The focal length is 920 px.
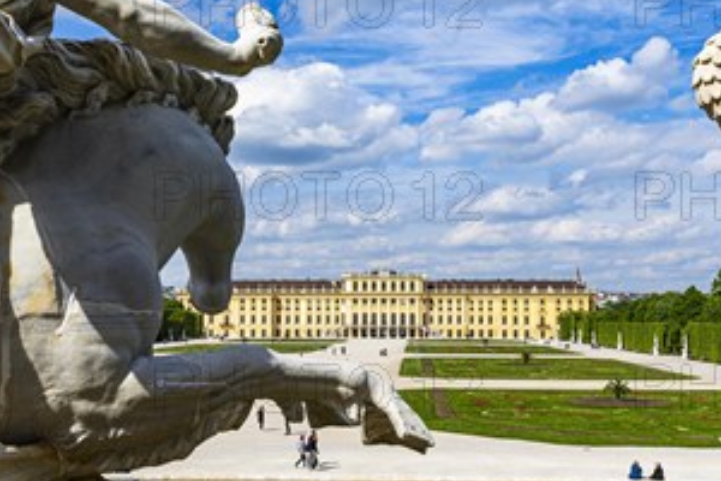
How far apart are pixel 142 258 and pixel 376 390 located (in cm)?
131

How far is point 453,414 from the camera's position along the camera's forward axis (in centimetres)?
2062

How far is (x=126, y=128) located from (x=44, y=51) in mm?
499

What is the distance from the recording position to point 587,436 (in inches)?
664

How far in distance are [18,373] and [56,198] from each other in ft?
2.66

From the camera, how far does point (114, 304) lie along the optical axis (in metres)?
4.18

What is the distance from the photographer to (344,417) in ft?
15.2

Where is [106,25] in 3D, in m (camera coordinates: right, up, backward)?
(-1.16, 0.98, -4.26)

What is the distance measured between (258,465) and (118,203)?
934 cm

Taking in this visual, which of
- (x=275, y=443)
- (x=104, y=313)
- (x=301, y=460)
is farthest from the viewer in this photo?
(x=275, y=443)

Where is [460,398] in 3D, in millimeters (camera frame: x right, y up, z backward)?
(2761, -4354, -25140)

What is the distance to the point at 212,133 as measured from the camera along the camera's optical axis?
5.02m

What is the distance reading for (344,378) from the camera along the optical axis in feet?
15.1

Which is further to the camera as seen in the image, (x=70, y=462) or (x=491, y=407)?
(x=491, y=407)

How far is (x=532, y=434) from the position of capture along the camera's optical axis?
56.5ft

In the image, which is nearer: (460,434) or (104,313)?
(104,313)

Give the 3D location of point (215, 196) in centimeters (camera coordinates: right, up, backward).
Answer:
(-75, 23, -476)

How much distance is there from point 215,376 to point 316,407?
588 millimetres

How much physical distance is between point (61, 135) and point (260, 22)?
1095 millimetres

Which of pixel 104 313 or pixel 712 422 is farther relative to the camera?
pixel 712 422

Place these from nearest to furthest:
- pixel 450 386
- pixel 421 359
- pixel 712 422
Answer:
pixel 712 422, pixel 450 386, pixel 421 359

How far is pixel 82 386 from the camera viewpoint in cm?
411

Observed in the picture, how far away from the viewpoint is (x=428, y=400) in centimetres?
2436
